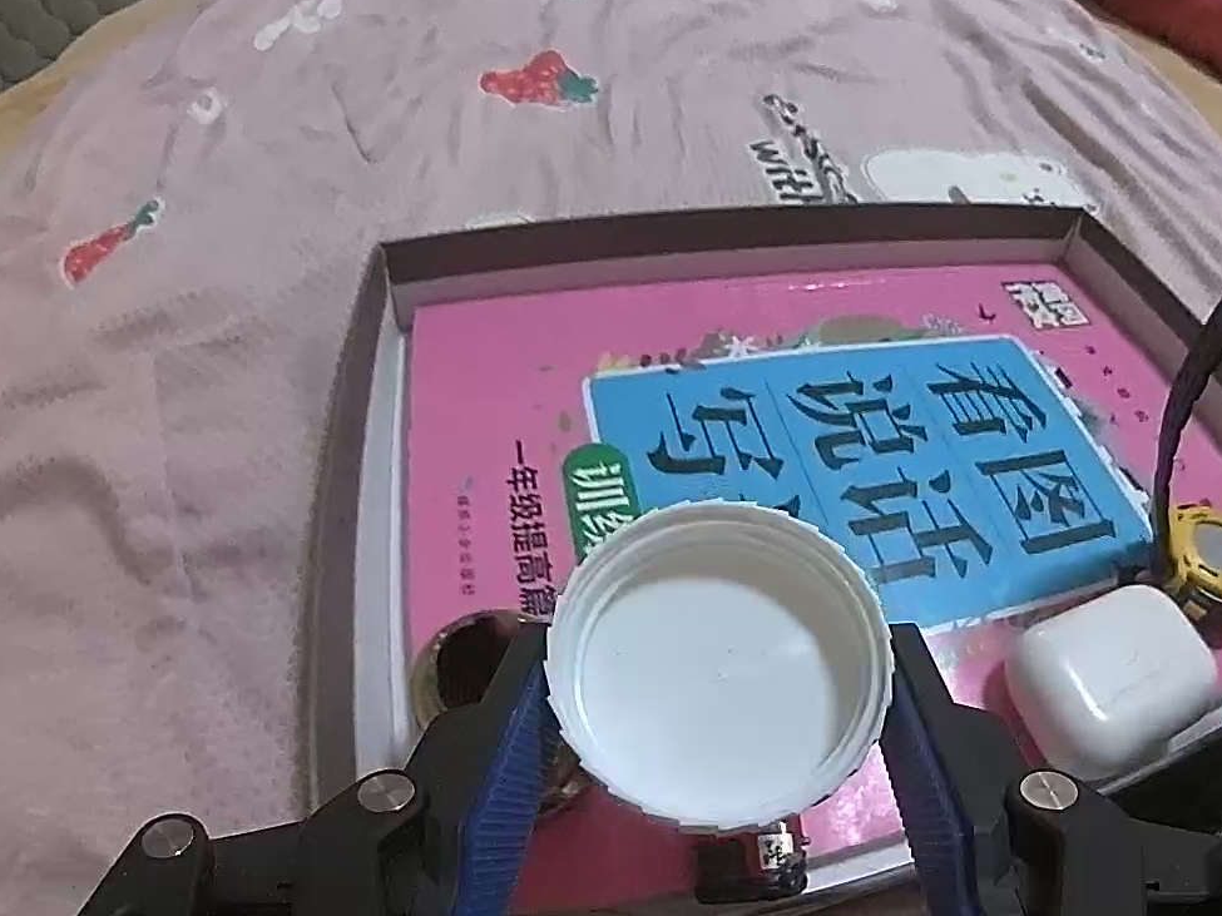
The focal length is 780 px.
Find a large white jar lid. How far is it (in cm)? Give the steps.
Pixel: (717, 662)
Endpoints: (548, 685), (889, 647)
Apparent size = √((889 - 548)² + (685 - 647)²) = 343 px
Physical size ≈ 5.0 cm
Distance = focal length × physical size / apparent size = 780 × 5.0 / 343 = 11.4 cm
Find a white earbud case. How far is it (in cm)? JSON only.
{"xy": [1109, 674], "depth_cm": 16.6}
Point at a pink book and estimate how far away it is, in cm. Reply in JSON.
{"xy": [489, 411], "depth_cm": 23.7}
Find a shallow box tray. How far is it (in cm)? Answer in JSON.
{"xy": [364, 386], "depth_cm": 21.4}
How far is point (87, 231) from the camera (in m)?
0.28
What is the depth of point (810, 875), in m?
0.14
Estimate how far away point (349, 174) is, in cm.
32.8
